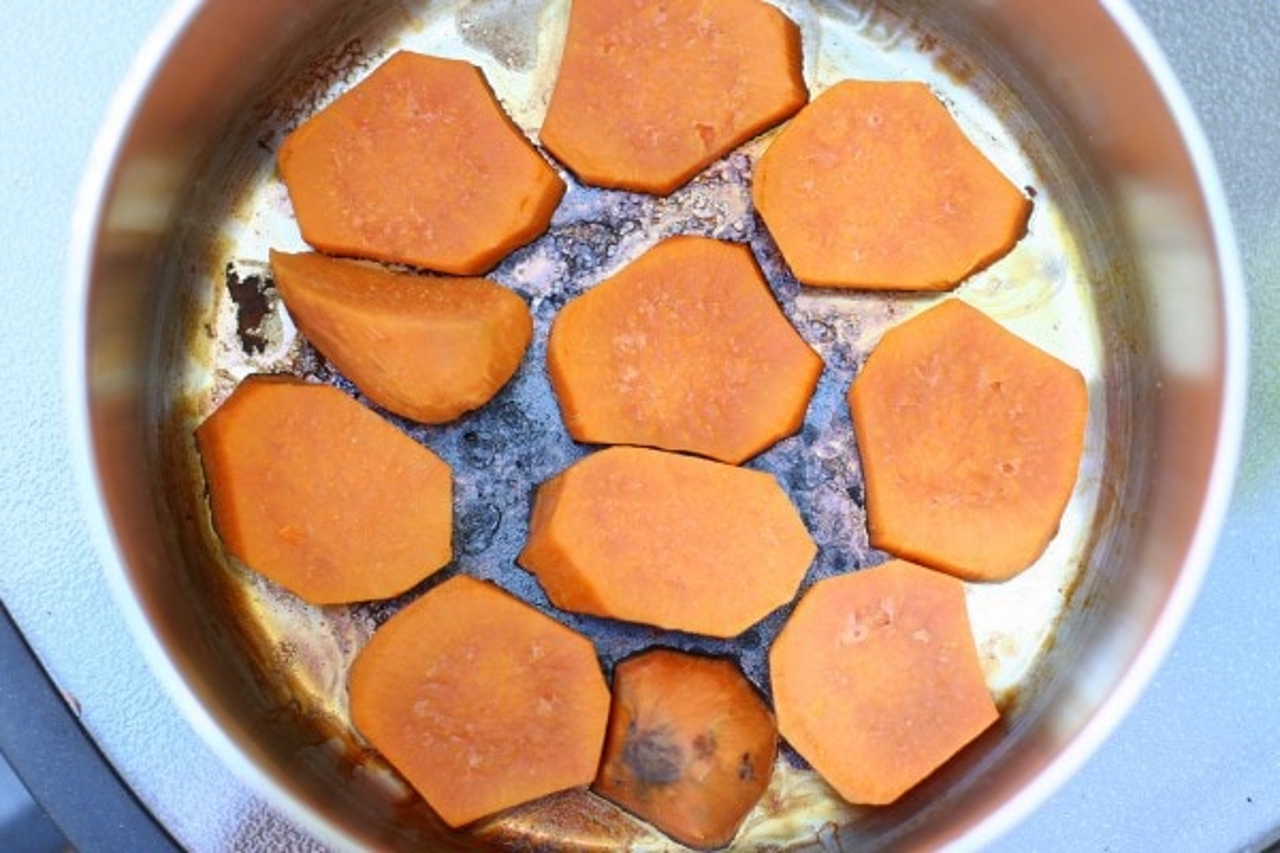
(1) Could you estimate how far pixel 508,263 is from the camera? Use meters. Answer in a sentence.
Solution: Relative to the camera, pixel 508,263 sits at a depth of 0.375 m.
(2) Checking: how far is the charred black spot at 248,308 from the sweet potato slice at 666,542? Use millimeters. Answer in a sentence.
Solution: Between the charred black spot at 248,308 and the sweet potato slice at 666,542, the distance is 100 mm.
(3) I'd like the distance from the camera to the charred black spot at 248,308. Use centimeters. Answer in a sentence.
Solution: The charred black spot at 248,308 appears at a camera distance of 37.3 cm.
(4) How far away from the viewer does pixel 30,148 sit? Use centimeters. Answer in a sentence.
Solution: From the lens, pixel 30,148 is about 34.9 cm away.
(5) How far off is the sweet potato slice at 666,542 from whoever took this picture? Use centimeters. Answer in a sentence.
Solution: Looking through the camera, the sweet potato slice at 666,542 is about 35.6 cm away.
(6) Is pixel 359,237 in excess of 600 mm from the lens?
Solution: No.
